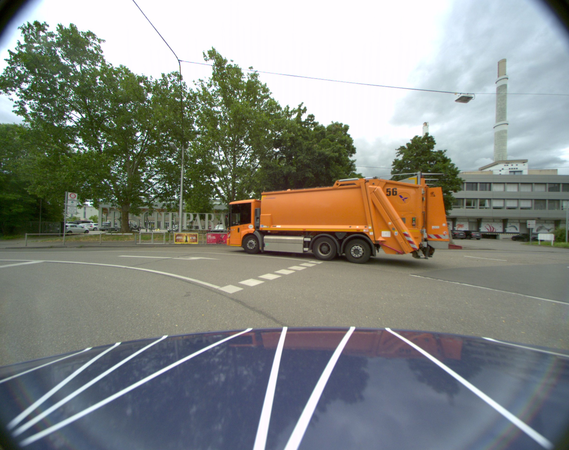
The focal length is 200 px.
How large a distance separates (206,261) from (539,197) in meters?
60.4

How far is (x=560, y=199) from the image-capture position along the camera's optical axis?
38.3 m

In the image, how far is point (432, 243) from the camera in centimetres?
670

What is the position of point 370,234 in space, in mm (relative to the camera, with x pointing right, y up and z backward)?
(3200, -258, -7525)

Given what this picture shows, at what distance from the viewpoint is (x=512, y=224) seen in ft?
135

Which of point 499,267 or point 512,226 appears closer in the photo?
point 499,267

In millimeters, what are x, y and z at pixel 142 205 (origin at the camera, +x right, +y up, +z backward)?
(-17143, 2552, -23927)

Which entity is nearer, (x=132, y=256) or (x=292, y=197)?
(x=292, y=197)

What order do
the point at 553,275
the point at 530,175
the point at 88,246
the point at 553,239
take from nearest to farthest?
the point at 553,275 < the point at 88,246 < the point at 553,239 < the point at 530,175

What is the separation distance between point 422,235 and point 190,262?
29.1 feet

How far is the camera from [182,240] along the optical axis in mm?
15956

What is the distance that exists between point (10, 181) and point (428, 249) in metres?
41.0

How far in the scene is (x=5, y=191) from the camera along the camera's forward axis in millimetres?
20814

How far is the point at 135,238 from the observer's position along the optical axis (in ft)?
61.5

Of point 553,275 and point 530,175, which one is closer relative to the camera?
point 553,275

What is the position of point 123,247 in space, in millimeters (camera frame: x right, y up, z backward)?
(-12324, -1556, -15173)

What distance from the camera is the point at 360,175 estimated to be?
2168 centimetres

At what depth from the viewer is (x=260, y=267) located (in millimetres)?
7601

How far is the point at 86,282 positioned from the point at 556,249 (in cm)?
3755

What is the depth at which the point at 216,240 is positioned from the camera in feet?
53.1

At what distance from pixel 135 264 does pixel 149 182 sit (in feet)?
52.9

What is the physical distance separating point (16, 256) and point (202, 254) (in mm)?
9279

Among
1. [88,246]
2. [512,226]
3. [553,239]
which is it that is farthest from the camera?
[512,226]
